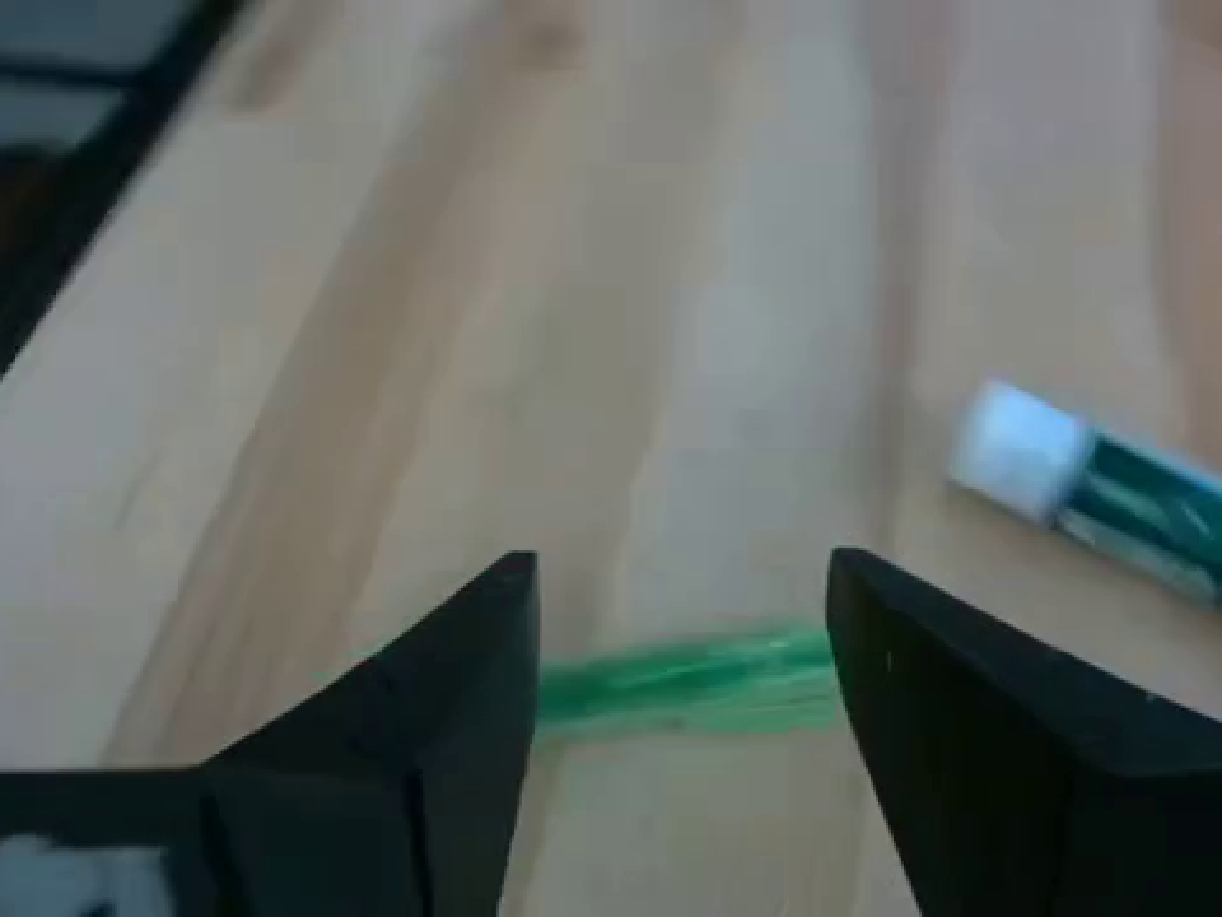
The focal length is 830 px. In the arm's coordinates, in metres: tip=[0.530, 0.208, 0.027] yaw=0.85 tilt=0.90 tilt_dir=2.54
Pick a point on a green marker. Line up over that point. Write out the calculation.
Green marker: at (1218, 538)
Spot straight below the gripper: (711, 652)
Error right in the image ≈ 0.075 m
Error up in the image ≈ 0.011 m
Image right, in the arm's axes = (cos(yaw), sin(yaw)) = (cos(0.85), sin(0.85)) = (0.660, 0.751)
Image up, in the arm's axes = (-sin(yaw), cos(yaw)) = (-0.751, 0.660)
Move = error right × image right + error up × image up = 0.075 × (0.660, 0.751) + 0.011 × (-0.751, 0.660) = (0.041, 0.064) m
Goal = tip + move = (0.530, 0.208) + (0.041, 0.064) = (0.571, 0.272) m
Length of the move = √(0.041² + 0.064²) = 0.076 m
Lined up already (within 0.02 m)? 0.076 ≥ 0.02, so no
